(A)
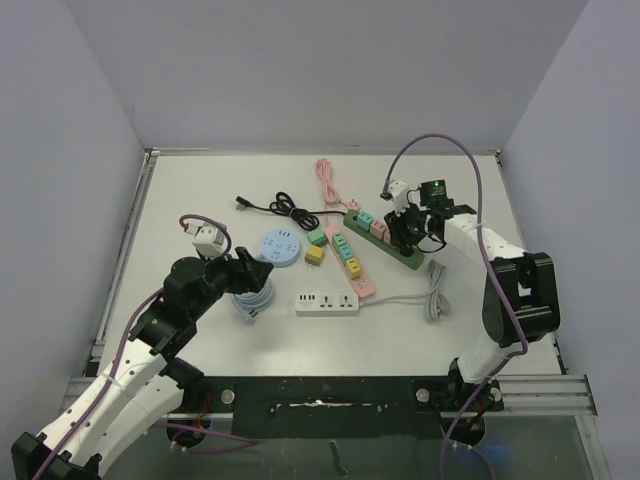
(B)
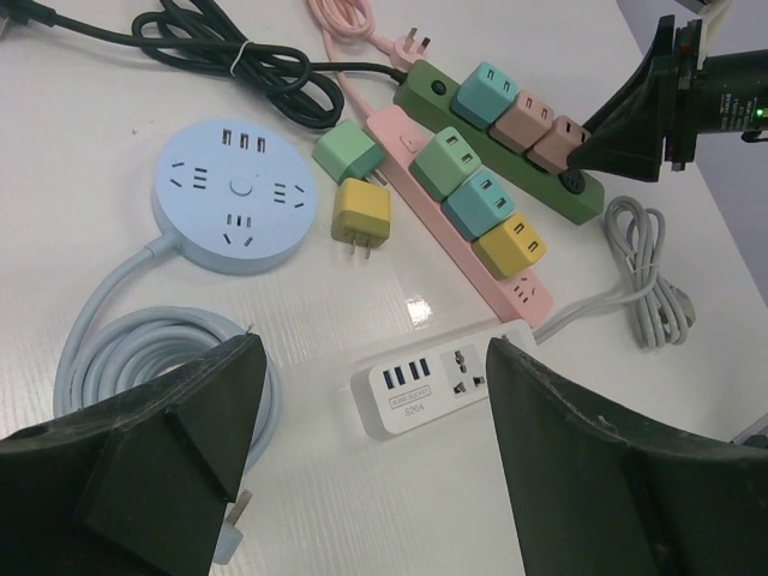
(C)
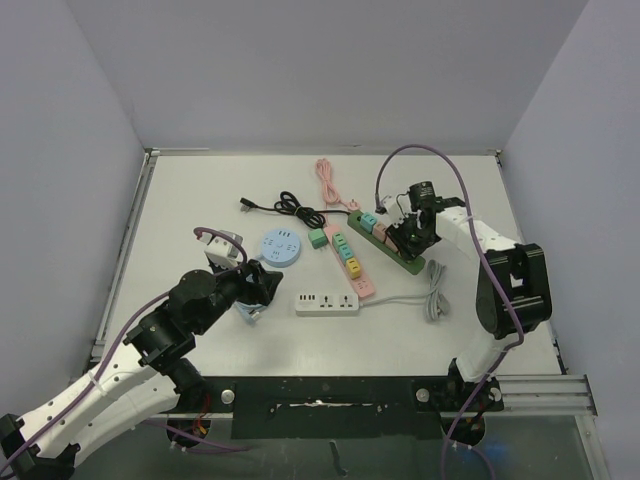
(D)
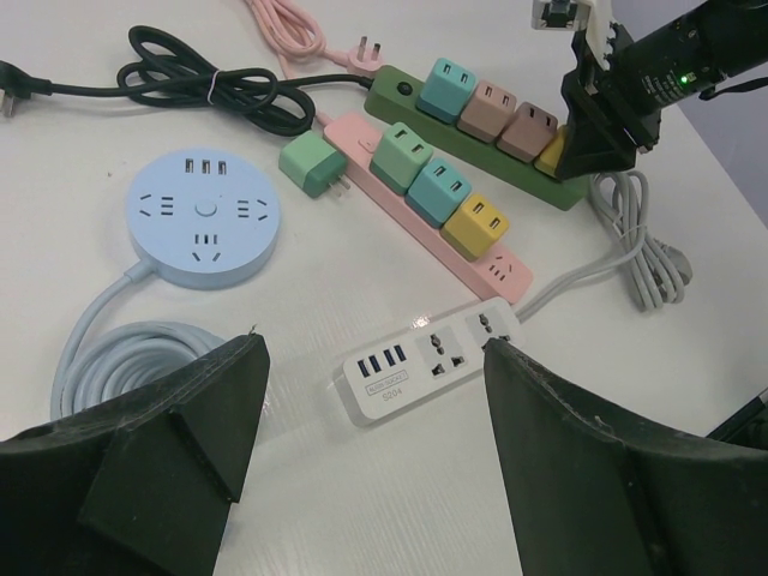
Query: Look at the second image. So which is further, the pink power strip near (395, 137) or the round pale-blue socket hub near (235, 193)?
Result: the pink power strip
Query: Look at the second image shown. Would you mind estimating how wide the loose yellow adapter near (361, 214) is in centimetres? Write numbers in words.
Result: five centimetres
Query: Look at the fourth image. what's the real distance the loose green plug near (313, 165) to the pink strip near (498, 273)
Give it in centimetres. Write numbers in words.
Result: eighteen centimetres
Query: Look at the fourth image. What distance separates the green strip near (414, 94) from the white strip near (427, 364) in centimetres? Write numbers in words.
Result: twenty-seven centimetres
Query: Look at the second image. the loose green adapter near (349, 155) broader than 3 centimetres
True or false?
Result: true
